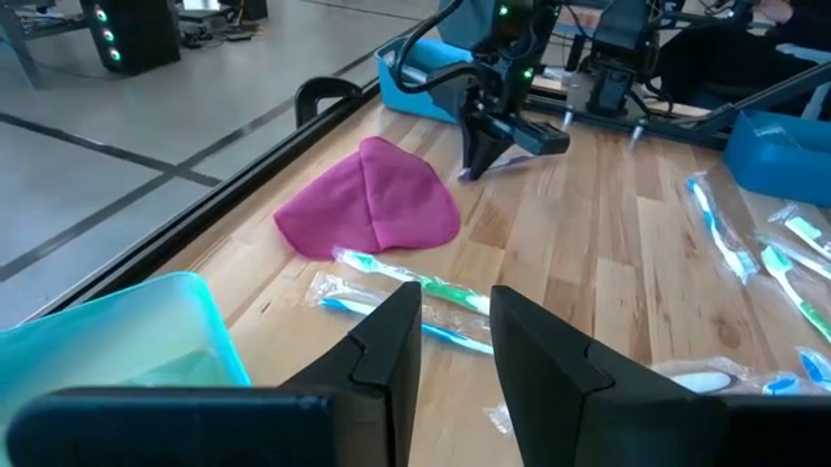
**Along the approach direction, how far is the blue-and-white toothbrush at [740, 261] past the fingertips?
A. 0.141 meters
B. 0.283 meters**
B

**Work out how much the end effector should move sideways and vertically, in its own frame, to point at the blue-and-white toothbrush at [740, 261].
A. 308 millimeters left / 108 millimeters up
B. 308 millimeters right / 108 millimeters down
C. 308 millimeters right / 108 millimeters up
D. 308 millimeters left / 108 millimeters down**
B

